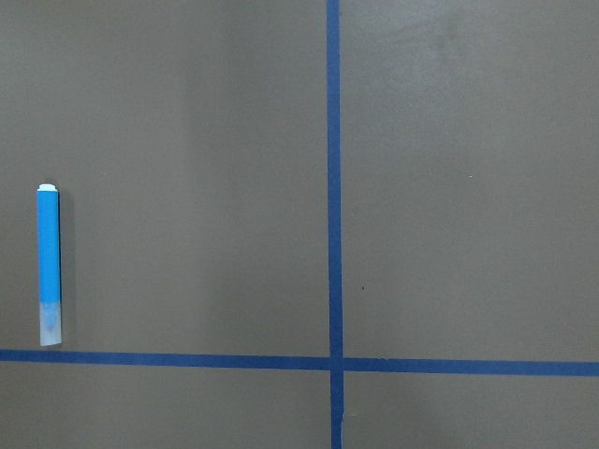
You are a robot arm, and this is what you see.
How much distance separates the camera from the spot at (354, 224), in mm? About 332 mm from the camera.
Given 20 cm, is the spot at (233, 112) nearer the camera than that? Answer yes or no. No.
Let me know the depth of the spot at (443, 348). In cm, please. Somewhere near 31.9 cm.
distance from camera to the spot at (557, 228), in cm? Looks like 31.0 cm.
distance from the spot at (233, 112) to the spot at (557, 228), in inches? That's roughly 10.2 in.
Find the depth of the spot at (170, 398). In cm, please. Looks like 34.9 cm.
